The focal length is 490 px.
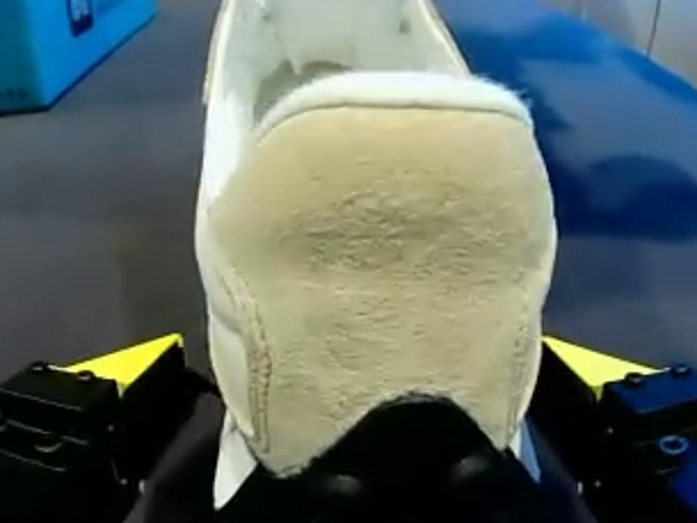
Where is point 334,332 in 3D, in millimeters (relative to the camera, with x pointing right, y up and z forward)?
(-2, -11, 73)

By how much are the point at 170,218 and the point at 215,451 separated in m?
0.136

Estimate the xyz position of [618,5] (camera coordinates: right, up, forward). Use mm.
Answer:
(1346, 1199, 1863)

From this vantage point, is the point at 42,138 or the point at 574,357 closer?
the point at 574,357

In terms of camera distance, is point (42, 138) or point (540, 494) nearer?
point (540, 494)

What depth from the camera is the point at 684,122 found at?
0.328m

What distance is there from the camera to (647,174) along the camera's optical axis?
26.7cm

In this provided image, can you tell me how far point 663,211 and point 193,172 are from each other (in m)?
0.278

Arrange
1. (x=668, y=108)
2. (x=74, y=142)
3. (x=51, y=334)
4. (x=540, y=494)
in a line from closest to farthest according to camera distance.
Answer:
(x=540, y=494) → (x=51, y=334) → (x=74, y=142) → (x=668, y=108)

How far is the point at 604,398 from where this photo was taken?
74 millimetres

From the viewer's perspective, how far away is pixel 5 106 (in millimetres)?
343

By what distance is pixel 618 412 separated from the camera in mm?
69

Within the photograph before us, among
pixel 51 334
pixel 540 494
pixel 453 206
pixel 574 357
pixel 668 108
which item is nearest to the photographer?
pixel 453 206

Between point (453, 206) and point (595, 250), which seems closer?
point (453, 206)

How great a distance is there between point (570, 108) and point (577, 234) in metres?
0.172

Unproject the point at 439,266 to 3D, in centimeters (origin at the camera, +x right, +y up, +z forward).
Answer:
(1.3, -0.1, 6.9)

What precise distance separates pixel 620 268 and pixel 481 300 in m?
0.170

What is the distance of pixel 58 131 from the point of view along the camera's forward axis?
0.321 metres

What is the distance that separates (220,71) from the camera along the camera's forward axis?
4.90 inches

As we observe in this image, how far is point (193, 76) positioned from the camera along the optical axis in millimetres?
404

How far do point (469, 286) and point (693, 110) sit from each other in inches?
16.81

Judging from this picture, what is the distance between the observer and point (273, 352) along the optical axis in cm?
7.6

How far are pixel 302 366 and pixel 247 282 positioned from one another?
0.016 m
